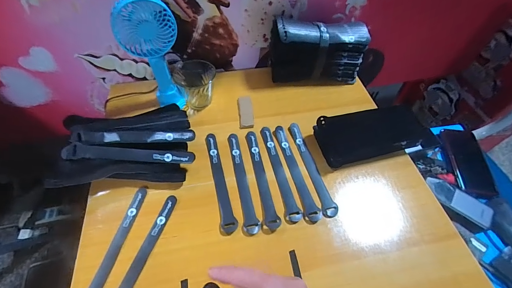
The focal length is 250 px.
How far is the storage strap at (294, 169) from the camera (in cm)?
46.1
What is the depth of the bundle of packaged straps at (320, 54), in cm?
60.9
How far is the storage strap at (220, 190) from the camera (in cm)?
44.8
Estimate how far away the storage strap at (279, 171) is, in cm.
46.2
